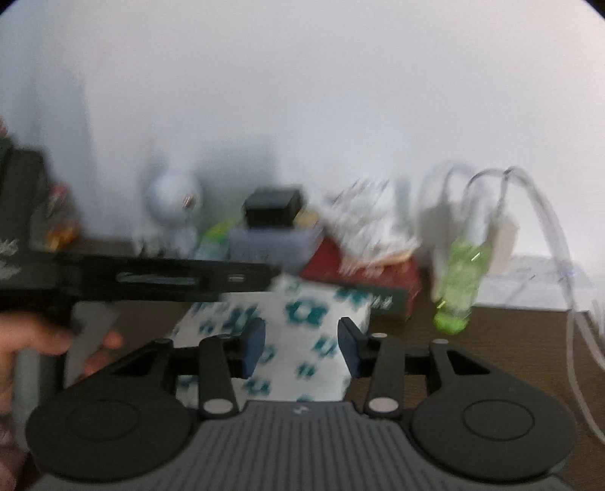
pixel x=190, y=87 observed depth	11.8 inches
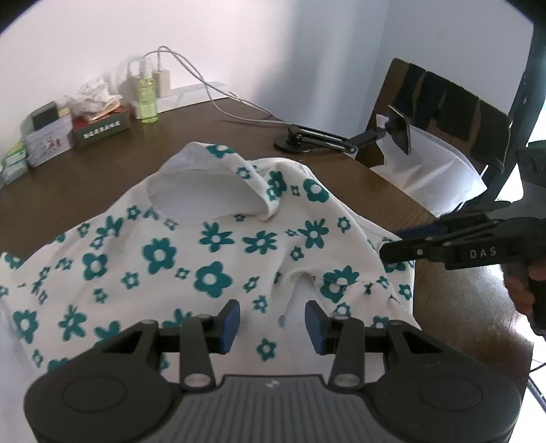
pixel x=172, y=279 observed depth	6.7 inches
